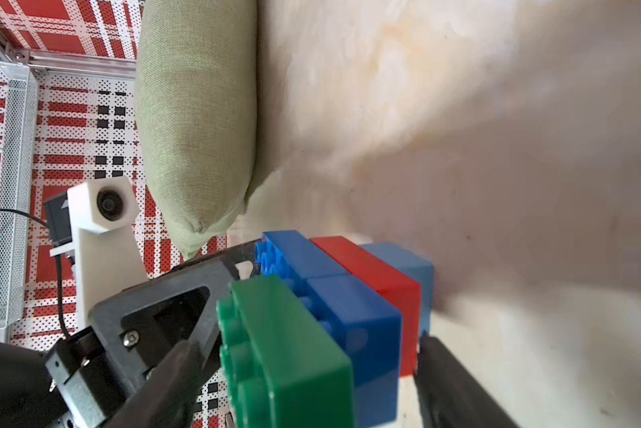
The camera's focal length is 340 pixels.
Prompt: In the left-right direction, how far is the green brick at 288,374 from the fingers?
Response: Left 0.3 cm.

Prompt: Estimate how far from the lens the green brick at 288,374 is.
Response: Around 6.6 cm.

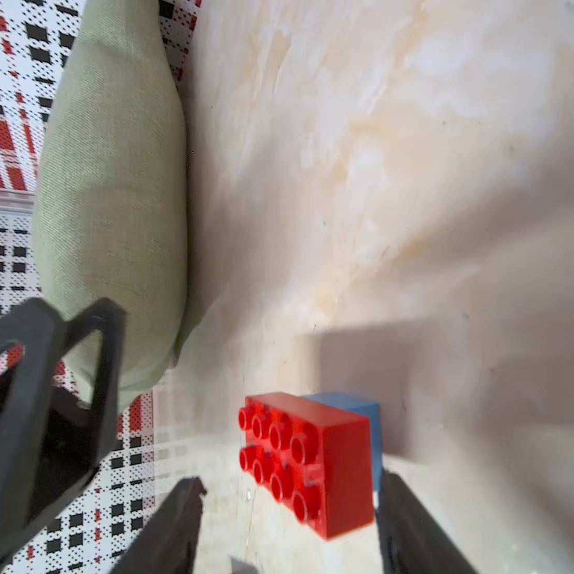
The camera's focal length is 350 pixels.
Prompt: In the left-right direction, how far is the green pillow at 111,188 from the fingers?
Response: Left 15.5 cm.

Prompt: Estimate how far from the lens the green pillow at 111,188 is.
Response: Around 30.6 cm.

